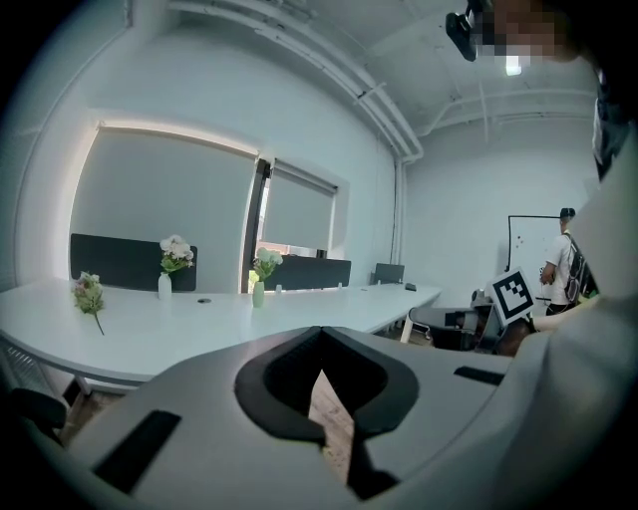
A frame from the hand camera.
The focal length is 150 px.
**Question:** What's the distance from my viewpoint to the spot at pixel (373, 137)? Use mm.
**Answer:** 1607 mm.

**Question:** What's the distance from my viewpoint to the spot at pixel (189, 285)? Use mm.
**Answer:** 624 mm.

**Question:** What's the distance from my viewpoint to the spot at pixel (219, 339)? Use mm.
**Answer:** 365 mm.

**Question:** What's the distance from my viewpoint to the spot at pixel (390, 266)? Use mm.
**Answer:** 1706 mm.

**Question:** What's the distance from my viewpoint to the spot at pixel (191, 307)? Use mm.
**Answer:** 503 mm.

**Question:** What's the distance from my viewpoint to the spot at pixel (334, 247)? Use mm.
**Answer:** 1451 mm.

